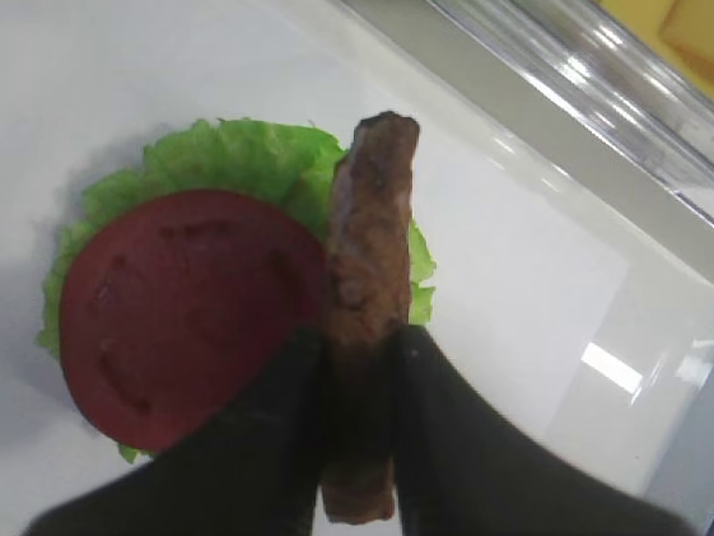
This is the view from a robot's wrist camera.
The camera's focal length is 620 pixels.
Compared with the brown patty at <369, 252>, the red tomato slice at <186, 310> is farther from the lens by seventy-three millimetres.
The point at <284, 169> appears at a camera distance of one hundred ninety-six millimetres.
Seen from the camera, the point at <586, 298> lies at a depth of two hundred fifty-four millimetres.
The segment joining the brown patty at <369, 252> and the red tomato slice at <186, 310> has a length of ninety-one millimetres.
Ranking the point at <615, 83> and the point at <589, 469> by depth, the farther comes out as the point at <589, 469>.
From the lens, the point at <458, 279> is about two hundred forty millimetres away.
